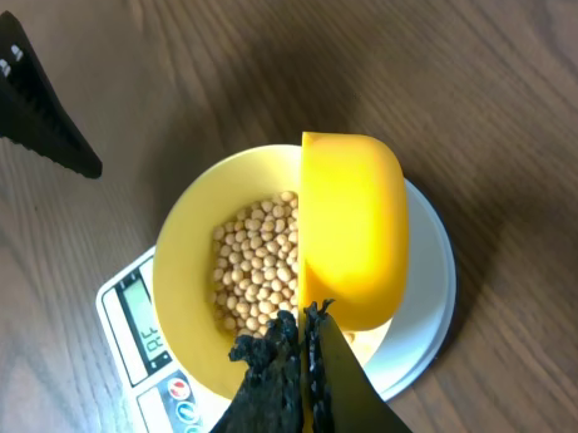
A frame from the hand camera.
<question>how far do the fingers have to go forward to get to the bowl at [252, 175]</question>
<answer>That'd be 12.8 cm.</answer>
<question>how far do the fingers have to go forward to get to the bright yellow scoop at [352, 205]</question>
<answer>That'd be 3.4 cm.</answer>
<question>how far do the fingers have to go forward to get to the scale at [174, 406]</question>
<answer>That'd be 9.9 cm.</answer>
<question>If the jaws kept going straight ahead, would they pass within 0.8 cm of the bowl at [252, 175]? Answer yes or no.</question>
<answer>no</answer>
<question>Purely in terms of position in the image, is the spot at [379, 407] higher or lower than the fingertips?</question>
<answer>In the image, the spot at [379, 407] appears lower than the fingertips.</answer>
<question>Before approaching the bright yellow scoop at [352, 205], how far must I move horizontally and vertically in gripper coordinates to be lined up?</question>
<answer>The gripper should go 1.8 cm right and 2.3 cm up.</answer>
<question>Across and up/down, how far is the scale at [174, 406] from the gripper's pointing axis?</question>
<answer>In the gripper frame, pointing the fingers straight at the scale at [174, 406] calls for a shift of 6.9 cm left and 14.0 cm down.</answer>
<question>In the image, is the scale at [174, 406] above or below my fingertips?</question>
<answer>In the image, the scale at [174, 406] is below the fingertips.</answer>
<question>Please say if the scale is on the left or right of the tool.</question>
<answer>Going by the photo, left.</answer>
